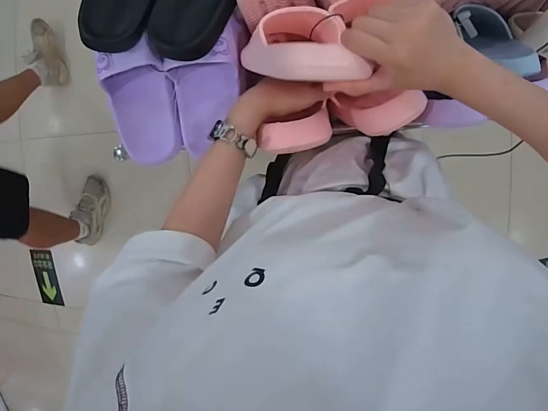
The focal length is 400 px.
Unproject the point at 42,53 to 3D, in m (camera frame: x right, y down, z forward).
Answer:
(-0.873, -0.539, 1.218)

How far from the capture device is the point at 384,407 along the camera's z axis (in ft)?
0.525

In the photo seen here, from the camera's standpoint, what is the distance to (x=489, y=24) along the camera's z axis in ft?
1.563

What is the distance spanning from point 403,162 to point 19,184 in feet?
3.260

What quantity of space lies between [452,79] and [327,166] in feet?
0.631

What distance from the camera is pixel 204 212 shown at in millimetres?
396

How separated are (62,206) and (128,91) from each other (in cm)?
108.1

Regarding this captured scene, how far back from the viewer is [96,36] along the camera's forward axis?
1.257 feet

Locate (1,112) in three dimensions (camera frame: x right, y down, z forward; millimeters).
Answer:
(-864, -257, 1008)

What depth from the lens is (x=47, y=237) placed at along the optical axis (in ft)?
3.976

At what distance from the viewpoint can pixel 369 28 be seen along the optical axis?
0.890ft

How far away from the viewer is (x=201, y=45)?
15.93 inches

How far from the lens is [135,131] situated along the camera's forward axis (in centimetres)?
49.8

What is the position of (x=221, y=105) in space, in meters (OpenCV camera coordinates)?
(-0.067, -0.127, 0.491)

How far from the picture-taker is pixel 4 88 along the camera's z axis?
39.95 inches
